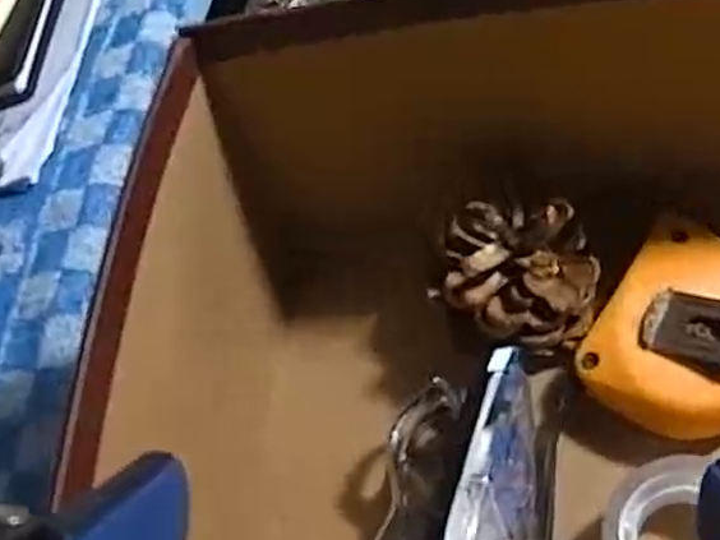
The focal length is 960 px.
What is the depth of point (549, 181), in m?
0.295
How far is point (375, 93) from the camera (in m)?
0.263
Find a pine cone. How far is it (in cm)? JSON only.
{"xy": [520, 268], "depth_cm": 27.1}
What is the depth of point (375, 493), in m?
0.274
